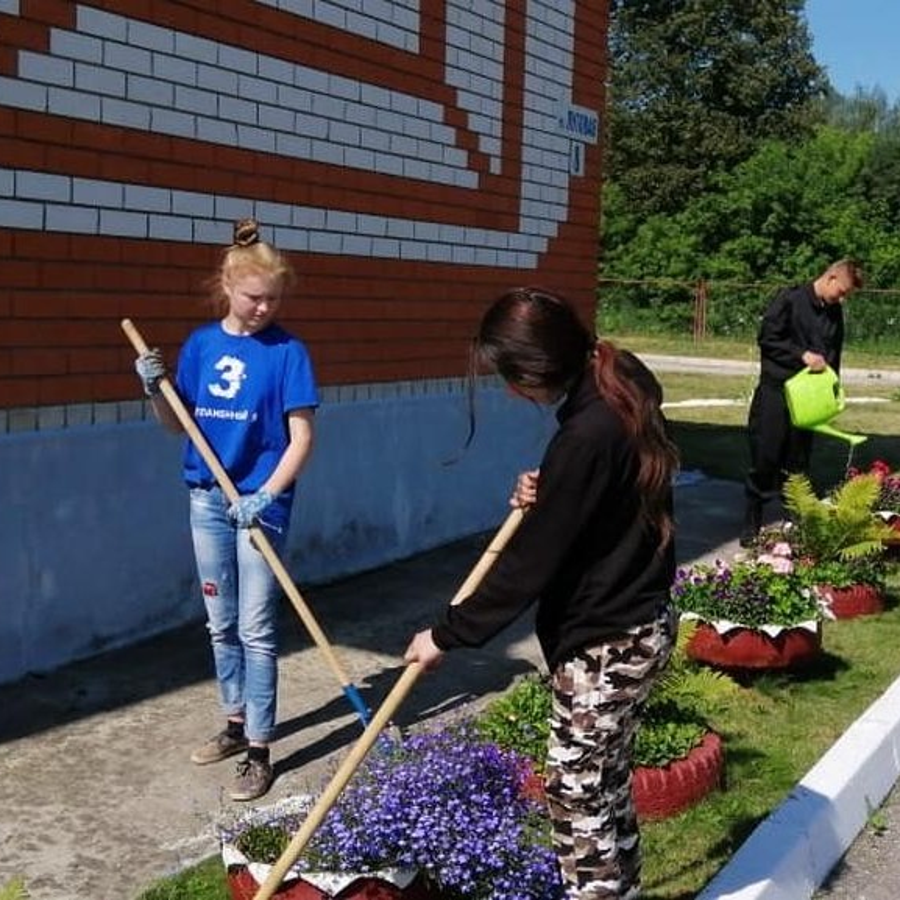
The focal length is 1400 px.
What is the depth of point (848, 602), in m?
6.86
